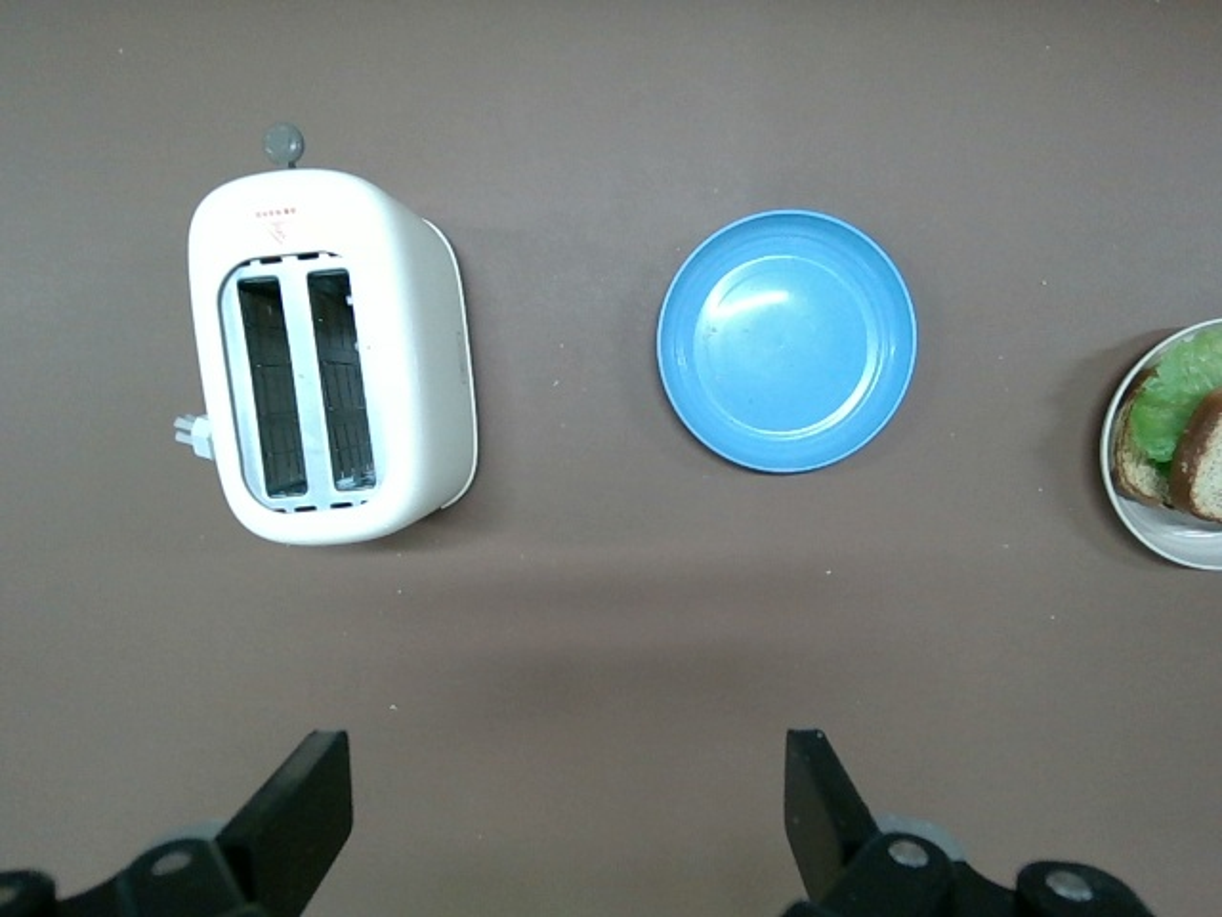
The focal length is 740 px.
1. From the middle of the image, which direction, left or right, should a sideways sweep go so that it reaches the border having never met the toaster? Return JSON.
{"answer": "right"}
2. If the camera pans right, does the toaster leave the frame earlier or later than whatever is at the centre right now? Return JSON.
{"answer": "earlier"}
